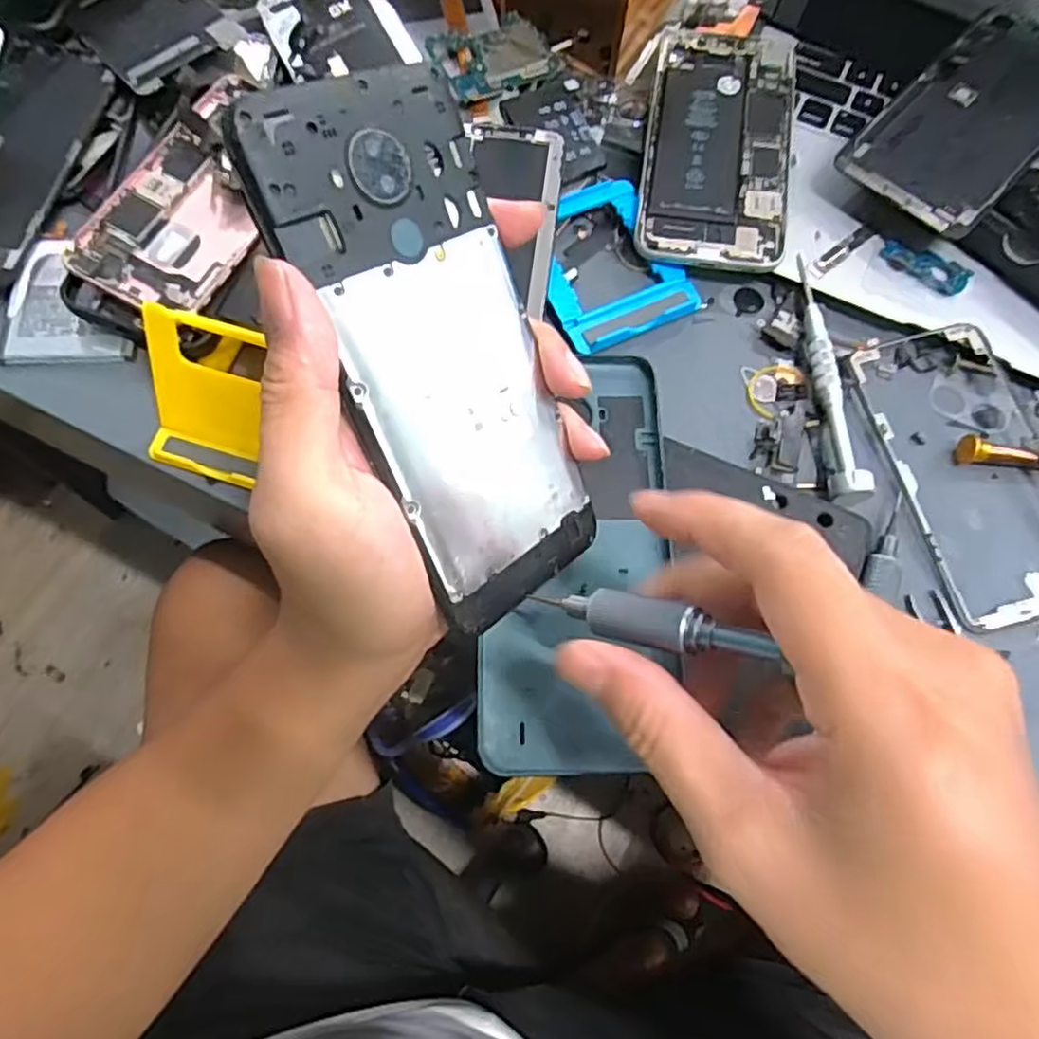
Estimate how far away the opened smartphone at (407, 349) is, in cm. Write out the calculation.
Edges: (306, 82), (528, 597)
Real span parallel to the image plane ≈ 18.3 cm
Span in the image = √((528 − 306)² + (597 − 82)²) = 561 px
Focal length ≈ 690 px
Distance = focal length × real span / span in the image = 690 × 18.3 / 561 = 22.5 cm
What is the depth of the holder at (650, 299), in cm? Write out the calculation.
Edges: (564, 194), (643, 335)
Real span parallel to the image plane ≈ 8.1 cm
Span in the image = √((643 − 564)² + (335 − 194)²) = 162 px
Distance = focal length × real span / span in the image = 690 × 8.1 / 162 = 34.5 cm
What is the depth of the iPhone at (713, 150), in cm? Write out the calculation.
Edges: (724, 35), (706, 267)
Real span parallel to the image plane ≈ 12.3 cm
Span in the image = √((724 − 706)² + (267 − 35)²) = 233 px
Distance = focal length × real span / span in the image = 690 × 12.3 / 233 = 36.4 cm
